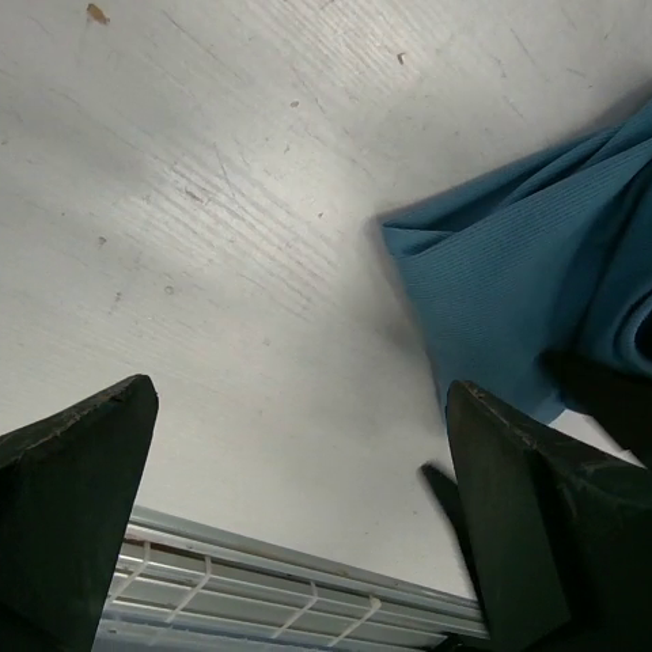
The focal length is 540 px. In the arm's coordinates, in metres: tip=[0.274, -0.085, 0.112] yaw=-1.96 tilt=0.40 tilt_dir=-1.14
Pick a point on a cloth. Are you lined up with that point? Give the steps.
Cloth: pixel (609, 247)
Spot straight below the gripper: (242, 243)
Gap right in the image ≈ 0.167 m
Gap up in the image ≈ -0.008 m
Image right, in the arm's axes = (cos(yaw), sin(yaw)) = (cos(-1.96), sin(-1.96)) = (-0.379, -0.925)
Image up, in the arm's axes = (-sin(yaw), cos(yaw)) = (0.925, -0.379)
Move = gap right × image right + gap up × image up = 0.167 × (-0.379, -0.925) + (-0.008) × (0.925, -0.379) = (-0.071, -0.151) m
New position = tip + move = (0.274, -0.085) + (-0.071, -0.151) = (0.203, -0.236) m
Length of the move = √((-0.071)² + (-0.151)²) = 0.167 m
Lined up (within 0.02 m)? 0.167 ≥ 0.02, so no
